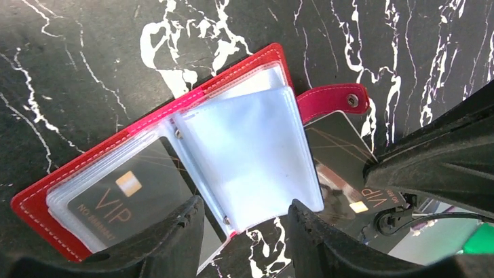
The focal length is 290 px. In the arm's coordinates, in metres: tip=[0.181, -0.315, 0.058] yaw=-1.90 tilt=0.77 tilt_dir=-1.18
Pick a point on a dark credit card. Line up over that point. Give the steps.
Dark credit card: pixel (343, 156)
Where the gripper would land: (217, 182)
Gap right in the picture ≈ 0.052 m
Gap up in the picture ≈ 0.018 m
Picture right, in the arm's axes = (cos(yaw), sin(yaw)) = (cos(-1.90), sin(-1.90)) = (-0.323, -0.946)
Picture up, in the arm's axes = (-sin(yaw), cos(yaw)) = (0.946, -0.323)
Move = gap right × picture right + gap up × picture up = 0.052 × (-0.323, -0.946) + 0.018 × (0.946, -0.323) = (0.000, -0.055) m
Target = tip + move = (0.181, -0.315) + (0.000, -0.055) = (0.181, -0.370) m
Distance to move = √(0.000² + (-0.055)²) = 0.055 m
Lined up before the move (within 0.02 m)? 0.055 ≥ 0.02, so no
